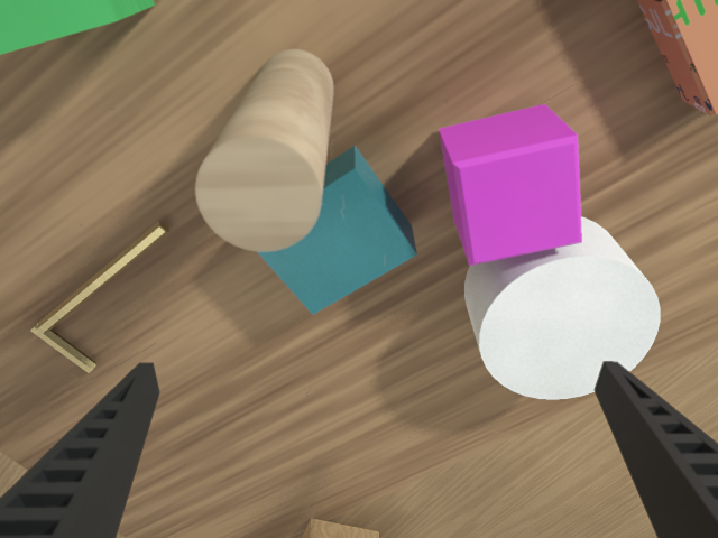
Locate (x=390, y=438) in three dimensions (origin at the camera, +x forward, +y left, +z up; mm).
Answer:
(238, -13, -70)

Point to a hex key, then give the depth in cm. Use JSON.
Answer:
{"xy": [91, 289], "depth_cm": 19.5}

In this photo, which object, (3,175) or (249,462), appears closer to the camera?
(3,175)

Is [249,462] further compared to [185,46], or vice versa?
[249,462]

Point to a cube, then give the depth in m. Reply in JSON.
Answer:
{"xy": [513, 184], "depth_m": 0.148}

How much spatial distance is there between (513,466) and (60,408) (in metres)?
0.19

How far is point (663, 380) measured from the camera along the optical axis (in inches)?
8.83

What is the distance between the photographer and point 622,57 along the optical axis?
0.16m

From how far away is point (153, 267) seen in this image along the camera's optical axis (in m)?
0.20

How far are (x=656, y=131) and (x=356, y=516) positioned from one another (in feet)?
0.66

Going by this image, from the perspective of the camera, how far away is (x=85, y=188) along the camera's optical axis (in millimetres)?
181

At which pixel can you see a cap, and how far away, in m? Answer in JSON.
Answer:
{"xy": [561, 315], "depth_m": 0.172}

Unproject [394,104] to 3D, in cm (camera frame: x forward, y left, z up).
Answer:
(16.8, -1.0, 4.8)

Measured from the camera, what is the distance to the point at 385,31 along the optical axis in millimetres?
158

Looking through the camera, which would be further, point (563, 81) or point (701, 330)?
point (701, 330)

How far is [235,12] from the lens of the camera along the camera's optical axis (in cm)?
15.5

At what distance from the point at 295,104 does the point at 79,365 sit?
148 mm

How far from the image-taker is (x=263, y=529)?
0.879ft

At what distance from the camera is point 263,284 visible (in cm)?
19.9

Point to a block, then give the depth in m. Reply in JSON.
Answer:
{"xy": [346, 237], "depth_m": 0.168}

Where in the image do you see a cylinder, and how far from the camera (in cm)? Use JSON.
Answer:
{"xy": [270, 157], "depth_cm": 9.7}

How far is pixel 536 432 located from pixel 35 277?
7.80 inches
